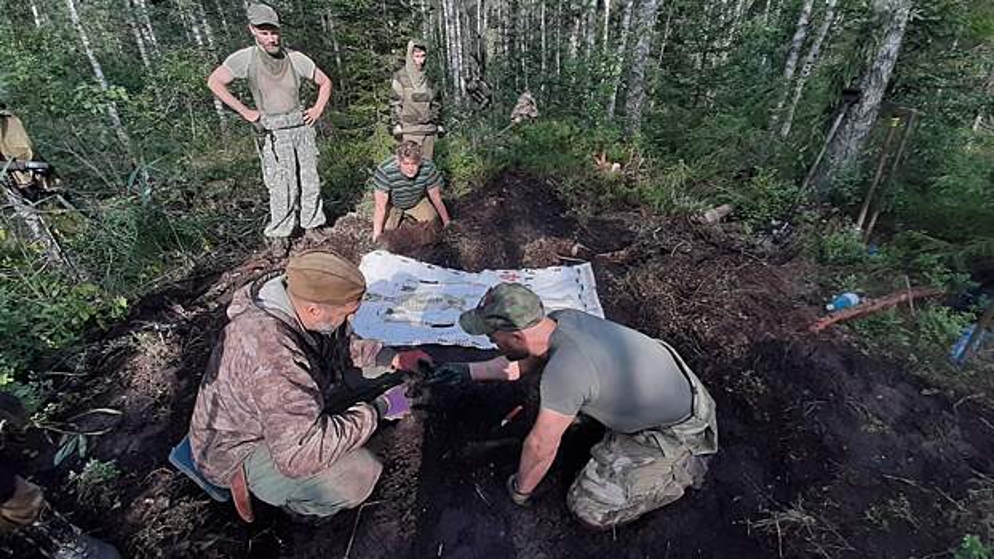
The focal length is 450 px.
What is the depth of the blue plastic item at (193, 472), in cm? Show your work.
Endpoints: (180, 440), (227, 502)
Real size: about 34.1 cm
Size in the image = sqrt((227 - 180)^2 + (502 - 440)^2) = 78 px
Depth = focal length * real size / size in the image = 450 * 34.1 / 78 = 196.7 cm
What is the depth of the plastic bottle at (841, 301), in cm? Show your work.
Endpoints: (825, 307), (860, 297)
Real size: about 27.5 cm
Size in the image = sqrt((860 - 825)^2 + (307 - 297)^2) = 36 px
Depth = focal length * real size / size in the image = 450 * 27.5 / 36 = 343.8 cm
